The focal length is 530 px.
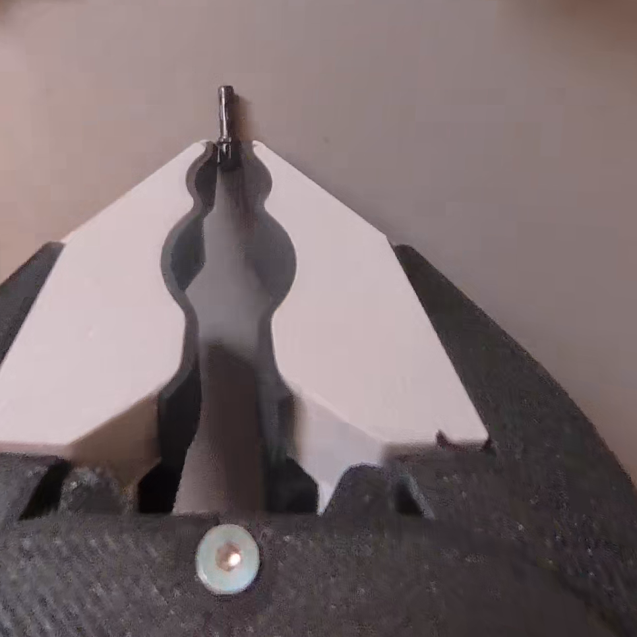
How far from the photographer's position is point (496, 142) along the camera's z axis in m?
0.17

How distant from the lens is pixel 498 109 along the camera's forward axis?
0.536 ft

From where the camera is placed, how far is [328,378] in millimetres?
77

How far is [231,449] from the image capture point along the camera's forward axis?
0.17m

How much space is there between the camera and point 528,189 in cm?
16.9

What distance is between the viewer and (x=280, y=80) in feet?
0.49

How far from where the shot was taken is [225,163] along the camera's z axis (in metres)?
0.14

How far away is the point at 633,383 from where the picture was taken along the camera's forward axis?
18.6cm

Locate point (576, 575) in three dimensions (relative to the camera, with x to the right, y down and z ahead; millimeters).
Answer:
(24, 24, 65)

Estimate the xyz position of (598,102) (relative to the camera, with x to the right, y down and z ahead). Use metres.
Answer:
(0.086, -0.068, 0.169)

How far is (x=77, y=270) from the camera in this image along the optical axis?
0.279 ft
